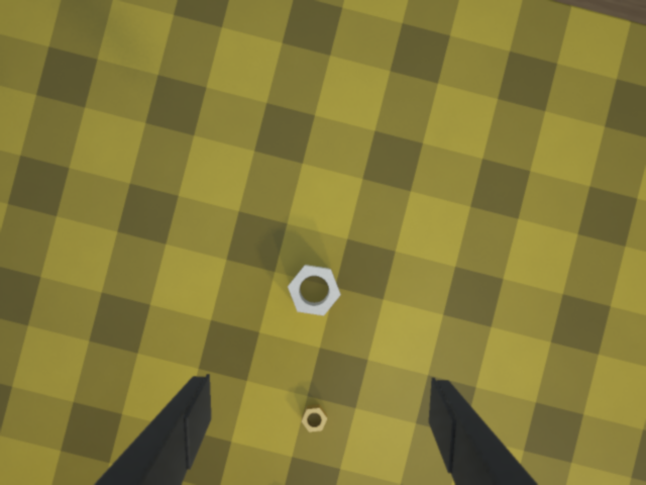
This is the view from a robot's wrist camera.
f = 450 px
[request] gripper to the nut at x=314, y=425 move?? left right up down fwd back
In centimetres, please.
[reply] In the tool frame, the nut at x=314, y=425 is offset from the fingertips by 0.3 centimeters left, 4.9 centimeters down and 6.0 centimeters forward.
[request] What left-right and up-down translation of the end effector aligns it with the nut at x=310, y=305, leaving depth alone, in centimetres?
[reply] Depth aside, aligning with the nut at x=310, y=305 needs a move of 0.5 centimeters left and 0.4 centimeters up.
[request] From the wrist camera, does the spot at pixel x=396, y=42 show up left or right of the gripper?
[reply] To center on the spot at pixel x=396, y=42, the arm must translate right.
